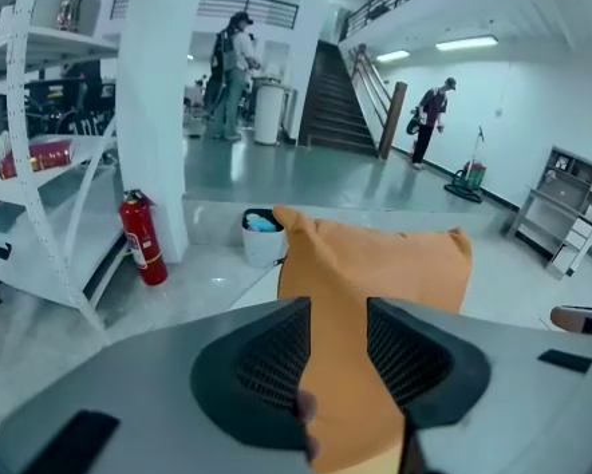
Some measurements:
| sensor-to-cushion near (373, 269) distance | 0.7 ft. |
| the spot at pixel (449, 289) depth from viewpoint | 0.8 ft. |
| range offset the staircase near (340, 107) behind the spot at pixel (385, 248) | 9.5 ft. |
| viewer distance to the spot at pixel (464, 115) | 7.4 ft. |
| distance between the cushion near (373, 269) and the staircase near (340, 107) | 12.6 ft. |
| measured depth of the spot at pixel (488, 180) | 6.9 ft. |
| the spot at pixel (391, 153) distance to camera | 11.5 ft. |
